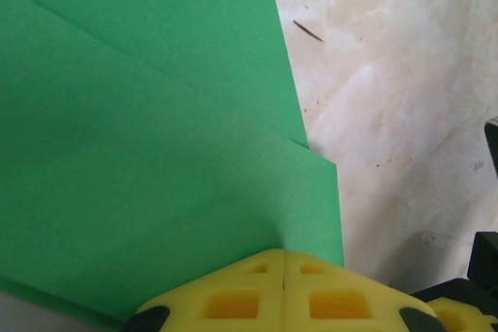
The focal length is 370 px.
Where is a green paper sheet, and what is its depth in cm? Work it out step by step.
Position in the image: (130, 186)
Edges: (63, 306), (184, 84)
Span in the image = √((184 - 63)² + (306 - 84)²) = 253 px
Actual span ≈ 4.1 cm
Depth = focal length × actual span / span in the image = 370 × 4.1 / 253 = 6.0 cm
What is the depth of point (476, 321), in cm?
10.7
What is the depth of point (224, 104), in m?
0.070
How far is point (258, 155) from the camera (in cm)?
7.8
